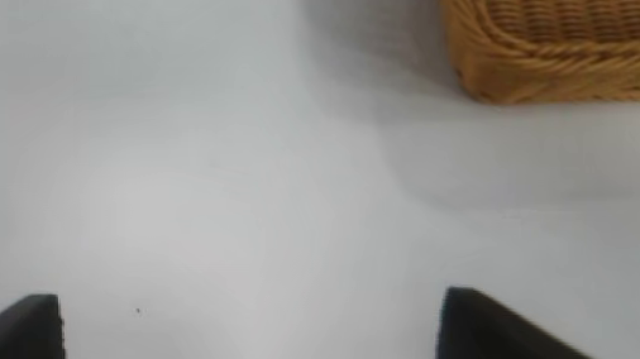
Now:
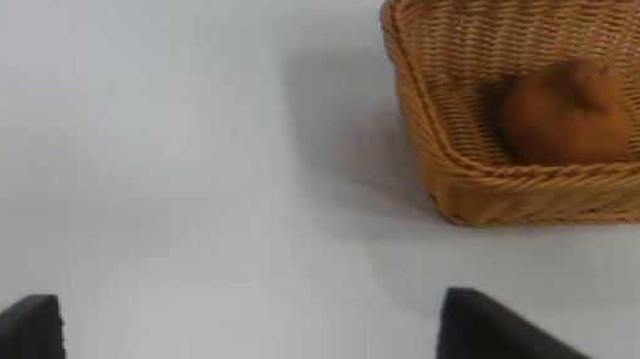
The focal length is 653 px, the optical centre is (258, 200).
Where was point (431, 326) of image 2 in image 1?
[447, 219]
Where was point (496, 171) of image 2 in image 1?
[540, 50]
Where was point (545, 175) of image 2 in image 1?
[598, 54]
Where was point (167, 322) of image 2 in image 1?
[159, 213]
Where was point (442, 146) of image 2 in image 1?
[478, 16]
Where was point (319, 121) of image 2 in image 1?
out of view
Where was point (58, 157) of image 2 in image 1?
[29, 16]
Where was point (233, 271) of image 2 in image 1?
[231, 155]
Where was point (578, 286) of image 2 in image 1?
[611, 174]
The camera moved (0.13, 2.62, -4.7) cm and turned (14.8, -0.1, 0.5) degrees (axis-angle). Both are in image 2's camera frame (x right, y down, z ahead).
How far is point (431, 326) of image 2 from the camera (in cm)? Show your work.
Match in image 1: (447, 219)
Lens distortion: small
Without the rotation = (447, 219) rotated by (-14.8, 0.1, -0.5) degrees = (457, 391)
Disparity in y = 391 - 326 = 65 px
Pixels from centre = 391 - 200 = 191 px
Depth = (focal length × move down - pixels from centre × move ahead) / disparity = (653 × 2.62 - 191 × (-4.7)) / 65 = (1710.86 - (-897.7)) / 65 = 2608.56 / 65 = 40.1 cm
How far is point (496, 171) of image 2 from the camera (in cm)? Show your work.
Match in image 1: (540, 50)
Lens distortion: small
Without the rotation = (540, 50) rotated by (-14.8, 0.1, -0.5) degrees = (534, 219)
Disparity in y = 219 - 171 = 48 px
Pixels from centre = 219 - 200 = 19 px
Depth = (focal length × move down - pixels from centre × move ahead) / disparity = (653 × 2.62 - 19 × (-4.7)) / 48 = (1710.86 - (-89.3)) / 48 = 1800.16 / 48 = 37.5 cm
